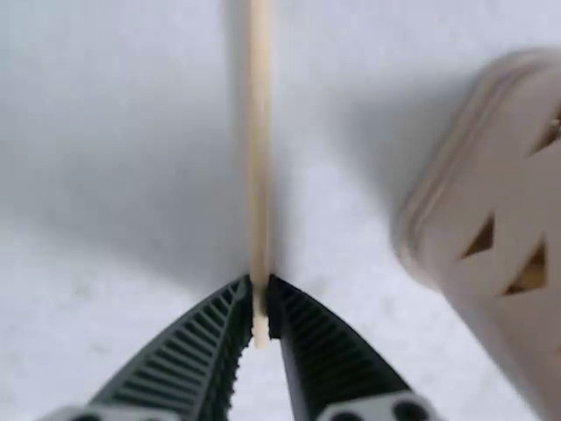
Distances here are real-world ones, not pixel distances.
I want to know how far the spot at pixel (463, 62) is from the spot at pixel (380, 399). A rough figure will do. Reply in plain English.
Measured point to point, the spot at pixel (463, 62) and the spot at pixel (380, 399) are 0.09 m apart.
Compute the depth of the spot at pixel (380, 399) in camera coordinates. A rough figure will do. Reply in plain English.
The spot at pixel (380, 399) is at a depth of 0.08 m.
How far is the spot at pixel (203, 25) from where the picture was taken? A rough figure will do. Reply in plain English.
Measured from the camera, the spot at pixel (203, 25) is 0.10 m away.
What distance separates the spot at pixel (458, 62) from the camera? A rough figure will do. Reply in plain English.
The range from the camera to the spot at pixel (458, 62) is 0.11 m.
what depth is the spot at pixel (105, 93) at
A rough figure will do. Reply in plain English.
The spot at pixel (105, 93) has a depth from the camera of 0.11 m.
